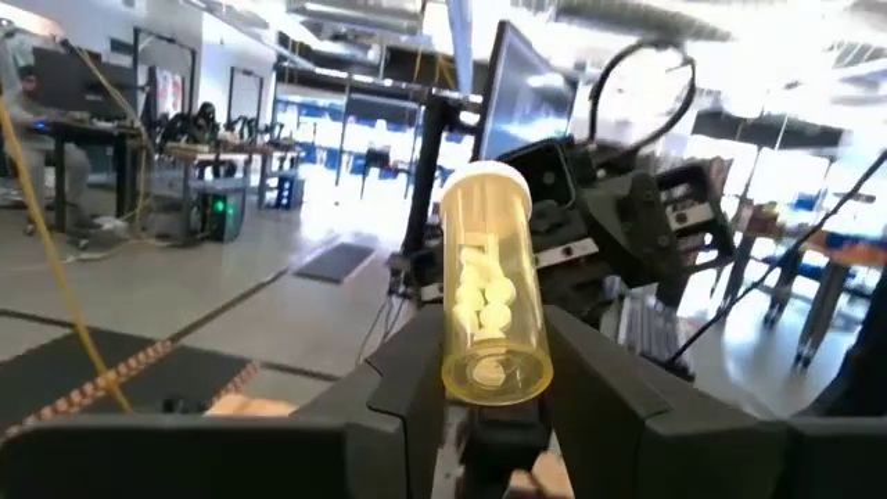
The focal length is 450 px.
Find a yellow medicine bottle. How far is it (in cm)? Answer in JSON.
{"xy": [496, 361], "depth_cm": 9.0}
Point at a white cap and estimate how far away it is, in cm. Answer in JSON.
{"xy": [485, 165], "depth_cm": 12.1}
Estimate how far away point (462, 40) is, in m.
4.370
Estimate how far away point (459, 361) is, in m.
0.090
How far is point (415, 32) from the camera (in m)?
4.881
